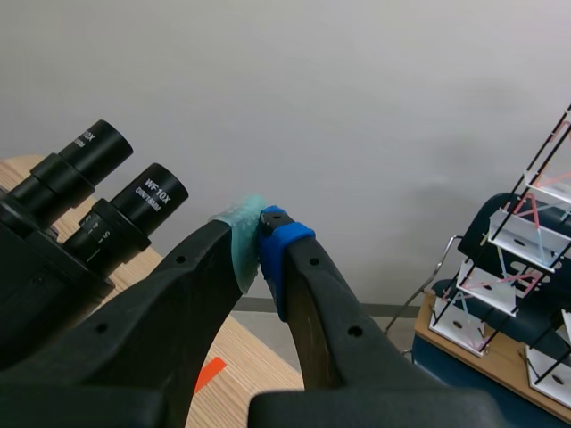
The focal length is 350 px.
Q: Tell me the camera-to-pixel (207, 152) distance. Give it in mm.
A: 1028 mm
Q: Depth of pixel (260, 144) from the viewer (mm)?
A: 1030 mm
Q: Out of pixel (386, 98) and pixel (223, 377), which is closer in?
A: pixel (223, 377)
